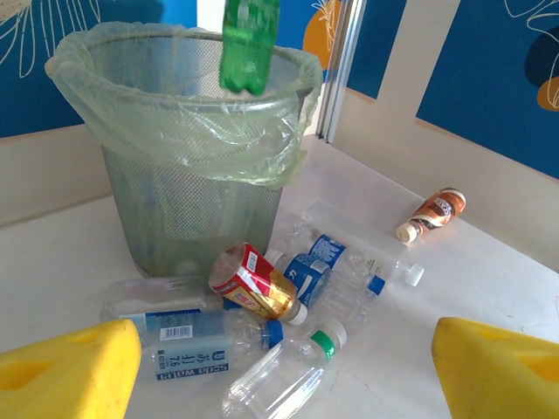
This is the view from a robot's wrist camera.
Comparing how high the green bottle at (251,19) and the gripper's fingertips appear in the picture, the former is higher.
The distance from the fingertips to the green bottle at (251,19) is 353 mm.
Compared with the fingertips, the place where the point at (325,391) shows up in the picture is lower.
